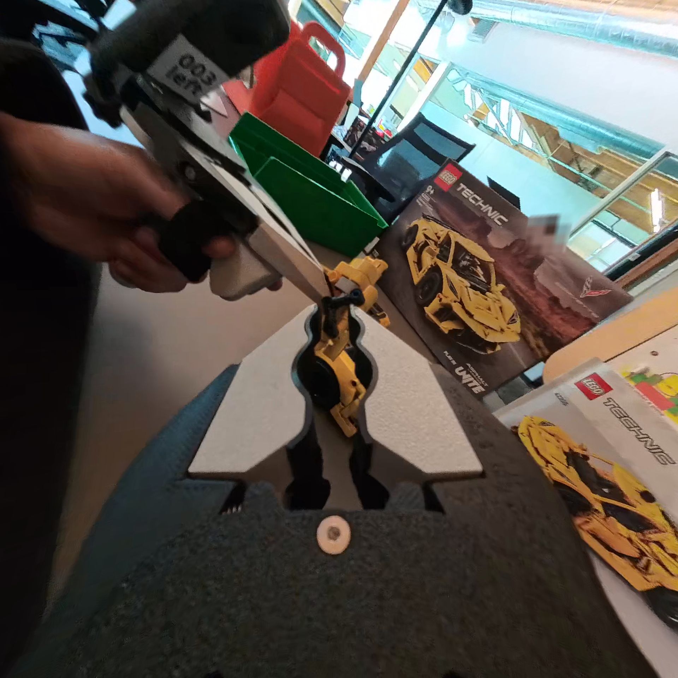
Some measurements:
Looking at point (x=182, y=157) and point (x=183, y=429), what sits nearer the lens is point (x=183, y=429).
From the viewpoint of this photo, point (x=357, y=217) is 55.9cm away.
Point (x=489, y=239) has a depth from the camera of 48.9cm.
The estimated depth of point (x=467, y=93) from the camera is 476.0cm.
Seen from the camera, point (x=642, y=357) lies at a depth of 36.0cm.
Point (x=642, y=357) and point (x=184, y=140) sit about 52.5cm from each other.
